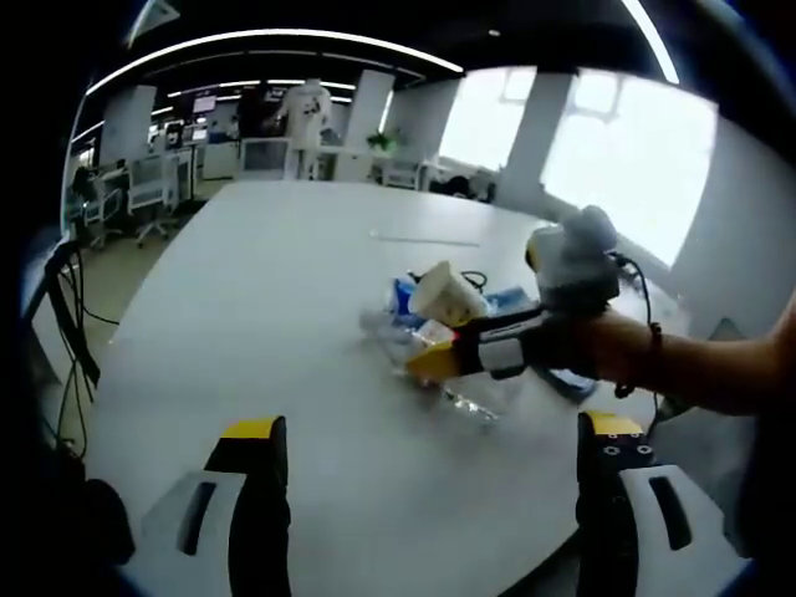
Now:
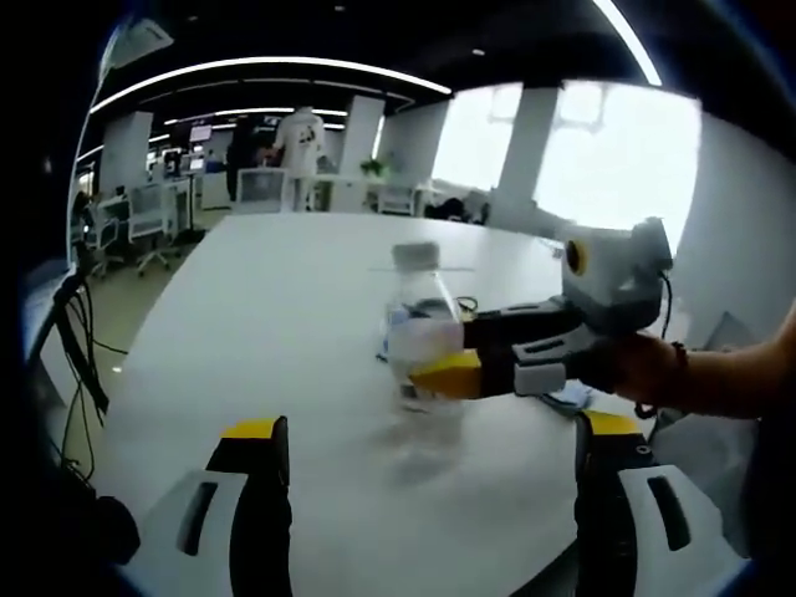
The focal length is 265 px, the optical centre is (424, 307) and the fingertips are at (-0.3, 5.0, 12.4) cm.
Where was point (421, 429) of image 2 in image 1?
[420, 409]
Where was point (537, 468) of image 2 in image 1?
[542, 451]
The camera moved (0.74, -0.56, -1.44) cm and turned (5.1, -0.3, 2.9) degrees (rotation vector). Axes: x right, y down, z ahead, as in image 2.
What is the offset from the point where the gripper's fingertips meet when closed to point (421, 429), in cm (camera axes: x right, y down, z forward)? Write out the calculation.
Same point in image 1: (420, 409)
Lens distortion: small
With the camera's turn undone = (420, 409) rotated by (-5.1, 0.3, -2.9) degrees = (427, 437)
Disparity in y = 437 - 429 = 8 px, too small to triangulate
Depth by eye ≈ 24.4 cm
Right of the camera ≈ -0.4 cm
Down from the camera ≈ 12.2 cm
From the fingertips = (right, down, depth) - fingertips = (-0.4, 12.2, 24.4) - (-0.3, 5.0, 12.4) = (-0.1, 7.2, 12.0) cm
Between the fingers? no
